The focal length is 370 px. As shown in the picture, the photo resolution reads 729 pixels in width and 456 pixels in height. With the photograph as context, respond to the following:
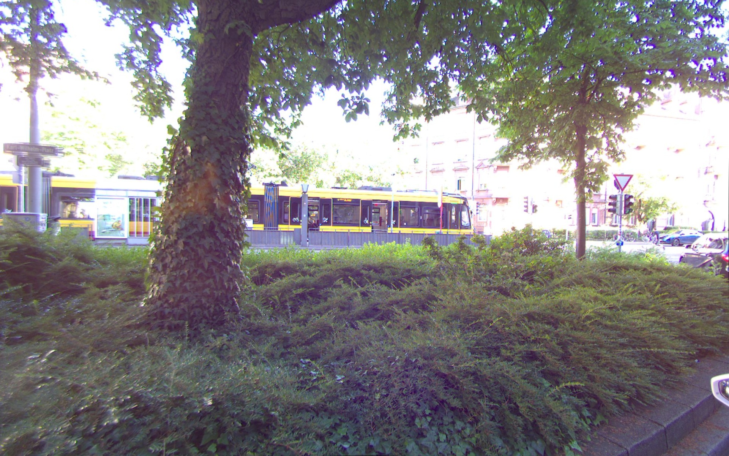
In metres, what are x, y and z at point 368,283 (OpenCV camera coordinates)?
(0.01, 0.68, 5.04)

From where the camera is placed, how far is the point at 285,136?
7.30m

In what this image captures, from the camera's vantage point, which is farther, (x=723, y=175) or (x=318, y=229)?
(x=723, y=175)

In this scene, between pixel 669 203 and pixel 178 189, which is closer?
pixel 178 189

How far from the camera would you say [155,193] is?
11.2 feet

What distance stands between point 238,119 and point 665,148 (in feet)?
203

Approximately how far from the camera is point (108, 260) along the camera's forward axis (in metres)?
5.51

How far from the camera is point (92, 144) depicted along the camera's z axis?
33675mm

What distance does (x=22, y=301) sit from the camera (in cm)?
419

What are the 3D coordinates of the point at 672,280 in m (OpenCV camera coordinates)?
(4.26, 0.67, 5.21)

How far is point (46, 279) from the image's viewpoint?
4.63 m

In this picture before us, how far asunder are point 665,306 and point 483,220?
42470mm

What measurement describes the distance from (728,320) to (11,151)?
555 inches

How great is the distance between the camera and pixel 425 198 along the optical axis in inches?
919

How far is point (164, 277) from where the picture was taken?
3.23 meters

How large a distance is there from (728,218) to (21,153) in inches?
2885

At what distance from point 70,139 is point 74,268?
3580 cm

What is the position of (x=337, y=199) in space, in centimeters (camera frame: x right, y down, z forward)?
(-174, -178, 2202)

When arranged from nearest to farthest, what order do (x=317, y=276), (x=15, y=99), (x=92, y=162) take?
(x=317, y=276)
(x=15, y=99)
(x=92, y=162)

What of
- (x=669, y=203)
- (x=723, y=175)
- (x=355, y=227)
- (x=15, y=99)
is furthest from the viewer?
(x=723, y=175)

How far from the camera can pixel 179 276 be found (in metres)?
3.28

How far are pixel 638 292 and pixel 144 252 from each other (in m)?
5.43

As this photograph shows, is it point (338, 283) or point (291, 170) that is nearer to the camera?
point (338, 283)
